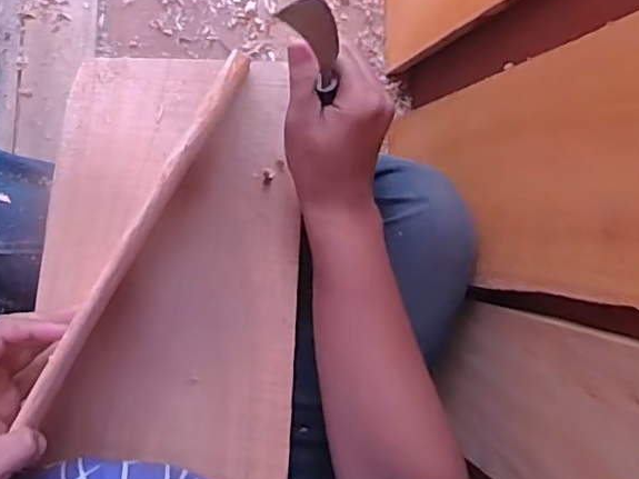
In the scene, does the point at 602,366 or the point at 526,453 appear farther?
the point at 526,453

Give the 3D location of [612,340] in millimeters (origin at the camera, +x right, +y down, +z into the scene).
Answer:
(160, 54, 405)

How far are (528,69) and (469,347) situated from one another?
224 mm

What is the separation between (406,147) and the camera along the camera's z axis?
66.9 centimetres

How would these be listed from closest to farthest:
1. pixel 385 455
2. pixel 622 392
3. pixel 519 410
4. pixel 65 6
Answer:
1. pixel 622 392
2. pixel 385 455
3. pixel 519 410
4. pixel 65 6

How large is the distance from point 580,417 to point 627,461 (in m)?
0.038

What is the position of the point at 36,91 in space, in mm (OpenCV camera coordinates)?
(-317, -164, 639)

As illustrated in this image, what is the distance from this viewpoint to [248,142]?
0.489 meters

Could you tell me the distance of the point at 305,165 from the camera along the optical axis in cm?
42.9

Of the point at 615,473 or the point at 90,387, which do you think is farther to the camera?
the point at 90,387

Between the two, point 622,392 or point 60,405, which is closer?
point 622,392

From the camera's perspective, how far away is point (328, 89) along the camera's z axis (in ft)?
1.350

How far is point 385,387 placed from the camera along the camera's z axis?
1.469 feet

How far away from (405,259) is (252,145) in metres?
0.144

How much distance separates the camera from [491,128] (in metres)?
0.519

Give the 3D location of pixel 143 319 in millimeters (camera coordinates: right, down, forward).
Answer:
(-135, 61, 470)

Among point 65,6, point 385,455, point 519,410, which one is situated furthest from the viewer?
point 65,6

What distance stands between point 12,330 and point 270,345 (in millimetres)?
189

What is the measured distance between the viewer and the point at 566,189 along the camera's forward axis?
43.8 cm

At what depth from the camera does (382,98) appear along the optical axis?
1.358 ft

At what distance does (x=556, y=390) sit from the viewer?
1.493ft

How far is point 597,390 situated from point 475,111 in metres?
0.230

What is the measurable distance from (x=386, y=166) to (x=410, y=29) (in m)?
0.216
